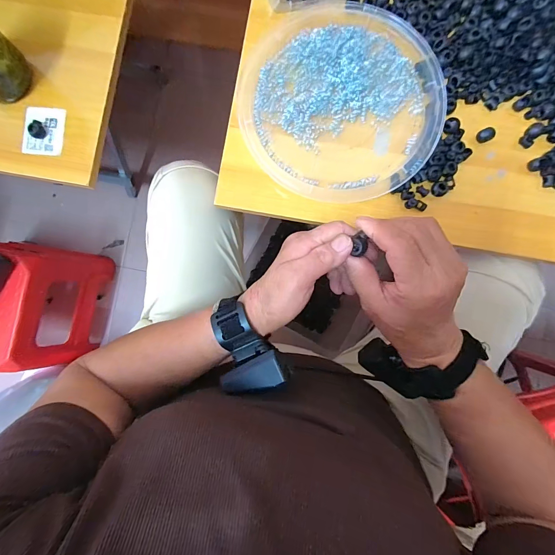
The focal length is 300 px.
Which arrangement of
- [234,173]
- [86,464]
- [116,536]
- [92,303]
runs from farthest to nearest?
[92,303], [234,173], [86,464], [116,536]

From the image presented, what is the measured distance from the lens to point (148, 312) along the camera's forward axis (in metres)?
0.395

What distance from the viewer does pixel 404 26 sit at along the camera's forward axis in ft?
1.212

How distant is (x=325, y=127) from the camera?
36.6 centimetres

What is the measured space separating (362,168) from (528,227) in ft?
0.685

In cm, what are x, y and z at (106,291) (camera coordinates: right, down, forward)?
(-48.6, 4.2, 81.5)

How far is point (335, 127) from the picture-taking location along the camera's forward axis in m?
0.367

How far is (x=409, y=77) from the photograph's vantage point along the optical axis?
0.371 m

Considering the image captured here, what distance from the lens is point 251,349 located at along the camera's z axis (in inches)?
10.99

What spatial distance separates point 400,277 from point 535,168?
285 millimetres

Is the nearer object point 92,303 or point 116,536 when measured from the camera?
point 116,536

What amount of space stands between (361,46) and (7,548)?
0.519 meters

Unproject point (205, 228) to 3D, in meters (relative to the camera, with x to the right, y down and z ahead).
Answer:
(-0.093, -0.061, 0.372)

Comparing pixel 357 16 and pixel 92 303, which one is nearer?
pixel 357 16

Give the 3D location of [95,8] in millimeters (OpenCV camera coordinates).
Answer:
(-275, -404, 435)

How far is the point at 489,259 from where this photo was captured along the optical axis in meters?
0.384

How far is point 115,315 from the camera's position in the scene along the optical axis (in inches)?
32.79

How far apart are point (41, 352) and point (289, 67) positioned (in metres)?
0.733

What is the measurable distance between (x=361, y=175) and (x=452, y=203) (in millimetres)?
113

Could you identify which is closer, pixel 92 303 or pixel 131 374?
pixel 131 374

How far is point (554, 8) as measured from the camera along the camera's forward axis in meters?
0.368

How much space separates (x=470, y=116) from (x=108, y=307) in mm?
876

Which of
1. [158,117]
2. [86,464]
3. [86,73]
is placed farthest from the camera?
[158,117]
